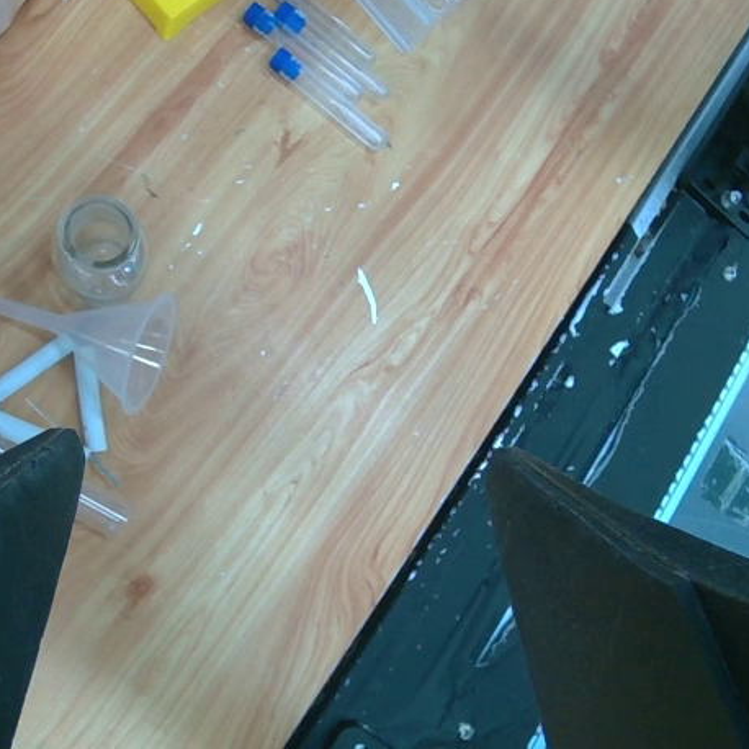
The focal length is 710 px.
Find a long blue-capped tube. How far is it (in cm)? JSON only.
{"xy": [303, 77], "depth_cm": 42.3}
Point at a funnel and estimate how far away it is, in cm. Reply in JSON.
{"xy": [125, 332], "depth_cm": 34.5}
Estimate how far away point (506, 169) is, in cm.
45.3
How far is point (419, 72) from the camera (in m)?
0.445
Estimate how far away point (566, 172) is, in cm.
46.4
